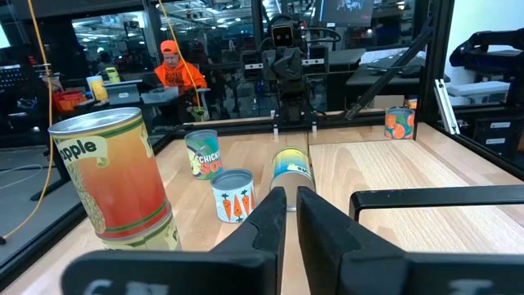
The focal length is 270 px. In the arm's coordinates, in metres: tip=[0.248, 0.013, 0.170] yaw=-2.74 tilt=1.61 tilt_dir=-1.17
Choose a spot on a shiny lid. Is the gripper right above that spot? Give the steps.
Shiny lid: pixel (95, 121)
Going straight down, the gripper lands: below the picture
Error right in the picture ~ -0.145 m
Error up in the picture ~ 0.108 m
Picture right, in the arm's axes = (cos(yaw), sin(yaw)) = (cos(-2.74), sin(-2.74)) = (-0.920, -0.391)
Picture up, in the arm's axes = (-sin(yaw), cos(yaw)) = (0.391, -0.920)
Move = error right * picture right + error up * picture up = -0.145 * (-0.920, -0.391) + 0.108 * (0.391, -0.920) = (0.176, -0.043) m
Goal = tip + move = (0.248, 0.013) + (0.176, -0.043) = (0.424, -0.030) m
Length of the move = sqrt(0.176**2 + (-0.043)**2) = 0.181 m
Lined up (within 0.02 m)? 0.181 >= 0.02, so no
